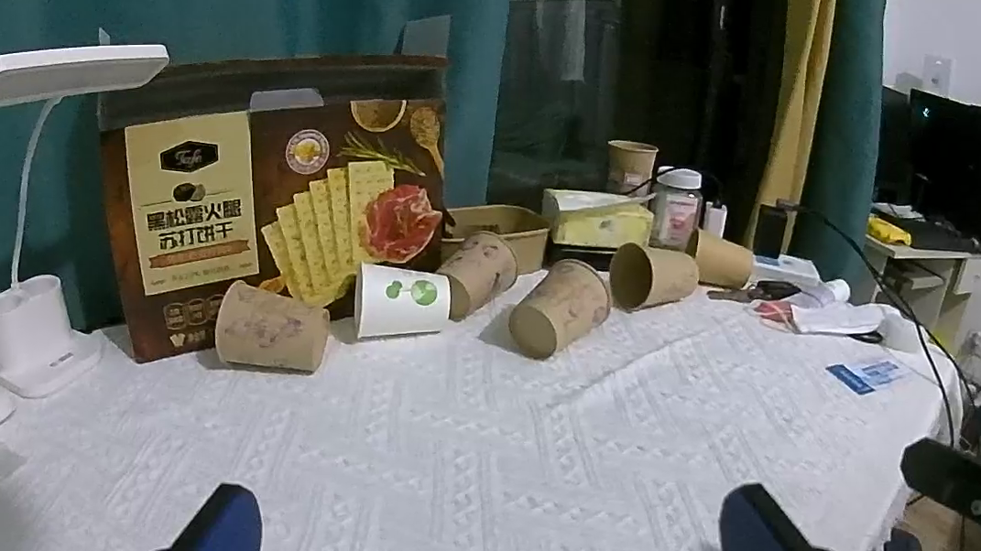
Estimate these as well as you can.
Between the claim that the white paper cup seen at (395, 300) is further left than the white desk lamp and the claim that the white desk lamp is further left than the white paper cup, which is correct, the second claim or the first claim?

The second claim.

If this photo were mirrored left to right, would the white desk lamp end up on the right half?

Yes.

